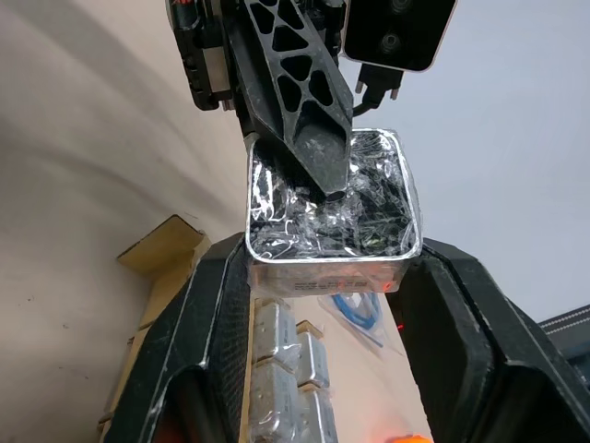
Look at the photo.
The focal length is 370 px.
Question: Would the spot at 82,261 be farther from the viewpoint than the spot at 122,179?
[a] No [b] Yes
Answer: a

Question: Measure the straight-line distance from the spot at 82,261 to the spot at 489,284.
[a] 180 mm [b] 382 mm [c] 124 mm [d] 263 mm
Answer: a

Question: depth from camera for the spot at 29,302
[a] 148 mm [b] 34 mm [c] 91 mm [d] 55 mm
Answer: a

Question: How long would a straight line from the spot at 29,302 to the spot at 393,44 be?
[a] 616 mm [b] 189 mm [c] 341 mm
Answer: b

